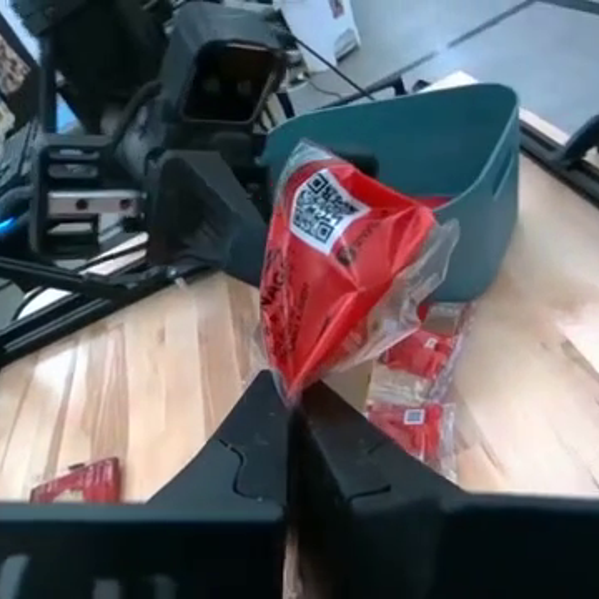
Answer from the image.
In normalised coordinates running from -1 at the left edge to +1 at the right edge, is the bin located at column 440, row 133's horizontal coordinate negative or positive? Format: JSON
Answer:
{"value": "positive"}
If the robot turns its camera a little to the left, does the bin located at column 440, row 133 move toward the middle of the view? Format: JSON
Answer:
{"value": "no"}
